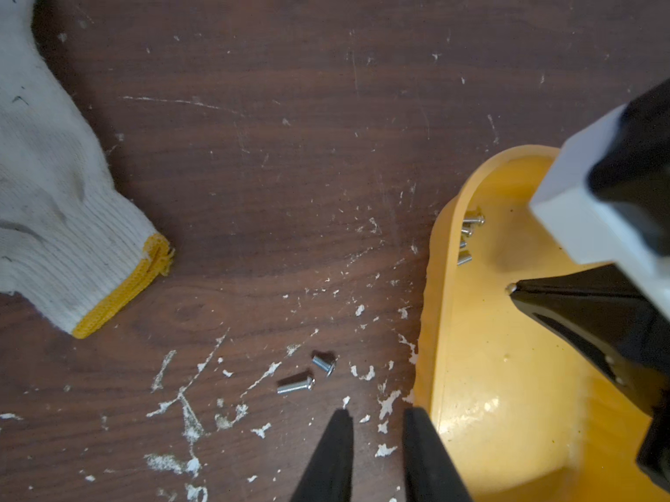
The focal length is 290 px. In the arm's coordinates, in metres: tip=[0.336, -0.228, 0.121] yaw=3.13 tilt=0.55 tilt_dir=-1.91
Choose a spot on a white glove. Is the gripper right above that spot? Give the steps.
White glove: at (53, 238)
Where the gripper would land: (343, 343)
Gap right in the image ≈ -0.165 m
Gap up in the image ≈ 0.064 m
Image right, in the arm's axes = (cos(yaw), sin(yaw)) = (cos(3.13), sin(3.13)) = (-1.000, 0.012)
Image up, in the arm's axes = (-sin(yaw), cos(yaw)) = (-0.012, -1.000)
Move = gap right · image right + gap up · image up = -0.165 · (-1.000, 0.012) + 0.064 · (-0.012, -1.000) = (0.164, -0.066) m
Goal = tip + move = (0.336, -0.228) + (0.164, -0.066) = (0.500, -0.294) m
Distance to move = √(0.164² + (-0.066)²) = 0.177 m
Lined up (within 0.02 m)? 0.177 ≥ 0.02, so no
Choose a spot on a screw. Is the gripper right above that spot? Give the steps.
Screw: at (302, 385)
Where the gripper would land: (343, 343)
Gap right in the image ≈ -0.027 m
Gap up in the image ≈ -0.023 m
Image right, in the arm's axes = (cos(yaw), sin(yaw)) = (cos(3.13), sin(3.13)) = (-1.000, 0.012)
Image up, in the arm's axes = (-sin(yaw), cos(yaw)) = (-0.012, -1.000)
Move = gap right · image right + gap up · image up = -0.027 · (-1.000, 0.012) + (-0.023) · (-0.012, -1.000) = (0.027, 0.023) m
Goal = tip + move = (0.336, -0.228) + (0.027, 0.023) = (0.363, -0.205) m
Distance to move = √(0.027² + 0.023²) = 0.035 m
Lined up (within 0.02 m)? 0.035 ≥ 0.02, so no
